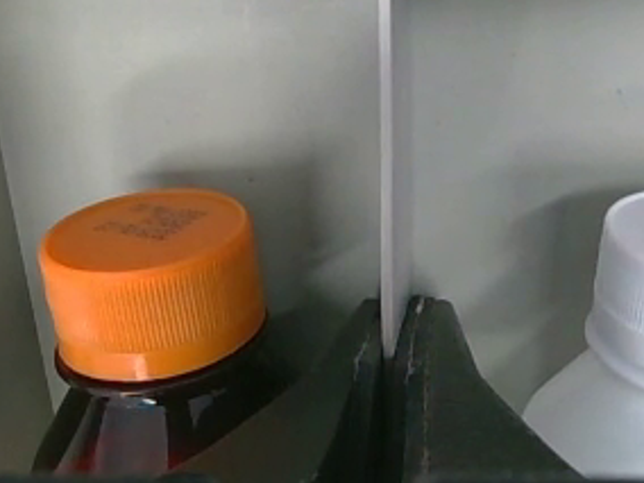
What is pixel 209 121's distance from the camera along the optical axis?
185 millimetres

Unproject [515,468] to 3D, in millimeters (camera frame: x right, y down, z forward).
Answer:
(17, 20, 78)

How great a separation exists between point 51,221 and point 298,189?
0.054 m

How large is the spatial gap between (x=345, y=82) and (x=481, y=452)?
0.108 meters

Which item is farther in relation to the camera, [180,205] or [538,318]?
[538,318]

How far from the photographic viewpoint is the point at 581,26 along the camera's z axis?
0.167m

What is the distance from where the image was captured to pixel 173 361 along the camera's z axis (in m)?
0.155

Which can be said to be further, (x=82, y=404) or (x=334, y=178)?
(x=334, y=178)

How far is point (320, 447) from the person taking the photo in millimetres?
86

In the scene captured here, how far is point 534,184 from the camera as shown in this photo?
7.18 inches

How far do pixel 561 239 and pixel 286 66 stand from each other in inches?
2.67

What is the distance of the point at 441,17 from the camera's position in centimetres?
16.9

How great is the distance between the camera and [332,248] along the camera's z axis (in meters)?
0.191

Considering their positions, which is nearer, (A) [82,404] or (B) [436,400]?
(B) [436,400]

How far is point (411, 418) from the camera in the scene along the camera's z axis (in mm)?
96

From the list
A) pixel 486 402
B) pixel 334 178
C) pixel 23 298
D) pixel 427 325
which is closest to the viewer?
pixel 486 402

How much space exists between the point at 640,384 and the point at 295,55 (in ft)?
0.296

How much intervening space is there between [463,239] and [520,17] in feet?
0.159

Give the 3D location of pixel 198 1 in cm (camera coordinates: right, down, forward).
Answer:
(-2.3, -4.6, 17.5)

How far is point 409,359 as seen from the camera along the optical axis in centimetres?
11.5

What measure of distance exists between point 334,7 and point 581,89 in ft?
0.169

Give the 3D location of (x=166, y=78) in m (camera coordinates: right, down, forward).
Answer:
(-0.030, -0.033, 0.182)

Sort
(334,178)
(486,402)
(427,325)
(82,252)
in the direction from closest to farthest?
(486,402), (427,325), (82,252), (334,178)
